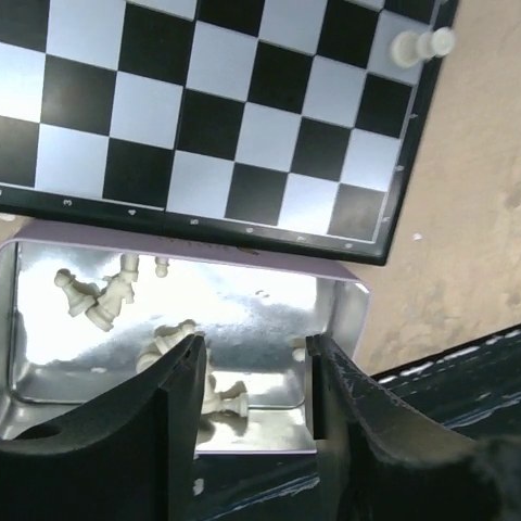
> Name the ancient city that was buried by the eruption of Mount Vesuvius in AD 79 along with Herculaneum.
Pompeii
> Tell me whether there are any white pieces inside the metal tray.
Yes, there are several white pieces in the metal tray.
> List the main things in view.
Chessboard, metal tray, white chess pieces, black gripper fingers
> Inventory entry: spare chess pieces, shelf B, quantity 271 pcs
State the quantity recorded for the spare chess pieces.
The recorded quantity is 271 pcs.
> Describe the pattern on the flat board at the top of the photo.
Black and white checks
> Must the jaws be moved left so they line up with the silver tin at (1,326)?
Yes.
> Along the direction of approach, how far does the silver tin at (1,326) lie ahead of the tips? Tell me briefly.
5.4 cm or so.
